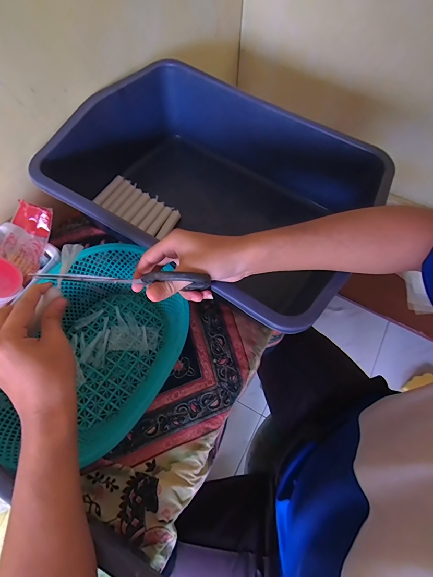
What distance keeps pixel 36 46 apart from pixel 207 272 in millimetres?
415

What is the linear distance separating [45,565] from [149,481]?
193 millimetres

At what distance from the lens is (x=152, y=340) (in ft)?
1.60

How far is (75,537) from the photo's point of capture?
0.794ft

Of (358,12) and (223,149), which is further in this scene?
(358,12)

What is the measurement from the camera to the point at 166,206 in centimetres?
59.2

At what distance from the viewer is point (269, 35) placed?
909 mm

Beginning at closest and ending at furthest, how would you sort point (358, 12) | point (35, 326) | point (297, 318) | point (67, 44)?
point (35, 326) → point (297, 318) → point (67, 44) → point (358, 12)

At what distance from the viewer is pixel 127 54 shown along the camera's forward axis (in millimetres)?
550

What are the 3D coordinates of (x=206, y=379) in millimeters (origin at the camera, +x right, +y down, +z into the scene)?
(-16, 143, 465)

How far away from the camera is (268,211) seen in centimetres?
66.0

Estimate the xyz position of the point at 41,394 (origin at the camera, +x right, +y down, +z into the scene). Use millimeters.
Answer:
(-160, 97, 270)

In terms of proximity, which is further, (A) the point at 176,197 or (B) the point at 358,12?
(B) the point at 358,12

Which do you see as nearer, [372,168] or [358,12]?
[372,168]

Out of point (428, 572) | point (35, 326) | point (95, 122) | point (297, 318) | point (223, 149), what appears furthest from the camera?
point (223, 149)

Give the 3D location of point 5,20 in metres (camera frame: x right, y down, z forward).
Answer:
(-0.263, -0.335, 0.367)

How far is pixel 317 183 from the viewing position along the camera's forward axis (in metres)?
0.56

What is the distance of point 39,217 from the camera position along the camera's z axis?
1.429ft

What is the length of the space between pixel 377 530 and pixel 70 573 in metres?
0.24

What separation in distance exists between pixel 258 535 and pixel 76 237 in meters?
0.61

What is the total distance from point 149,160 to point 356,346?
108.0cm

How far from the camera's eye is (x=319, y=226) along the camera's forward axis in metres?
0.33

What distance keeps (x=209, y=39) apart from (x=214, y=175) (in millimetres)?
440
